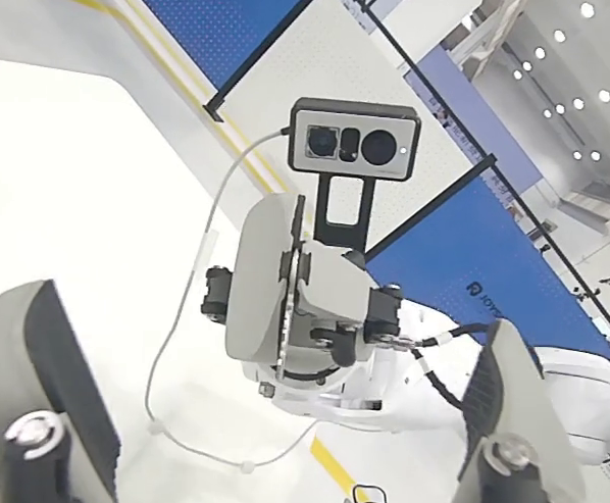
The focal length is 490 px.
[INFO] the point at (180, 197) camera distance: 0.7 metres
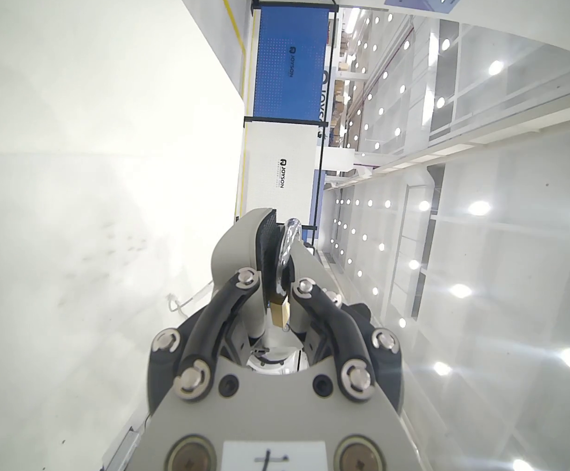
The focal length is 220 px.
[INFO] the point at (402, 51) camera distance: 5.8 metres
